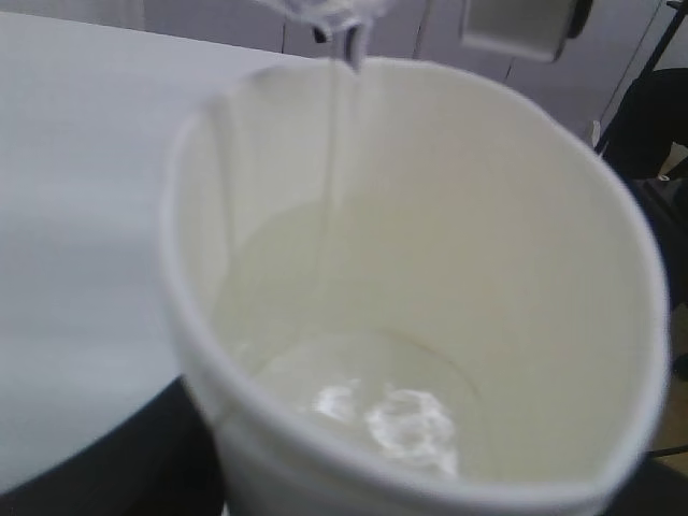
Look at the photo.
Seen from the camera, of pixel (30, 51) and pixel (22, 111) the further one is pixel (30, 51).
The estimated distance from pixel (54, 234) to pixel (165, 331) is 8.1 centimeters.
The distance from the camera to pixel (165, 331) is 21.8 centimeters.
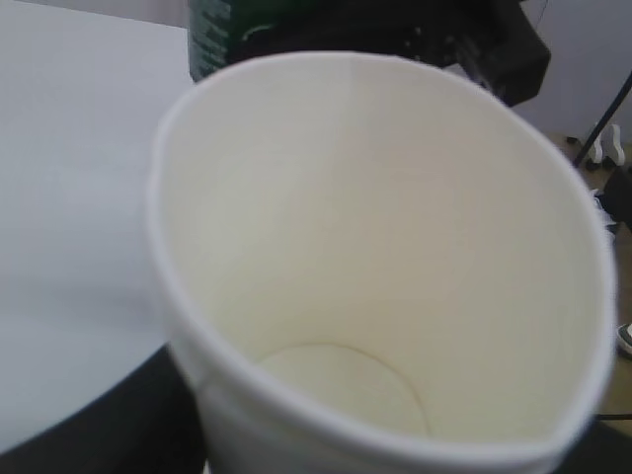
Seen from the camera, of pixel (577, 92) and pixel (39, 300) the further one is pixel (577, 92).
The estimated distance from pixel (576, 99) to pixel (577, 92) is 2.6 centimeters.
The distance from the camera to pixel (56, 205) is 27.4 centimeters.
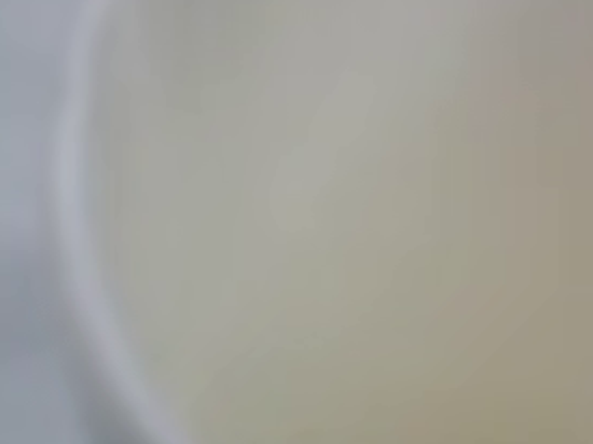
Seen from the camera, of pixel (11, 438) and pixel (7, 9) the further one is pixel (7, 9).
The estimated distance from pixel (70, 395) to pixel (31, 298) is 3.3 centimeters.
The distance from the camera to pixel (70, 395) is 24.0 centimeters.
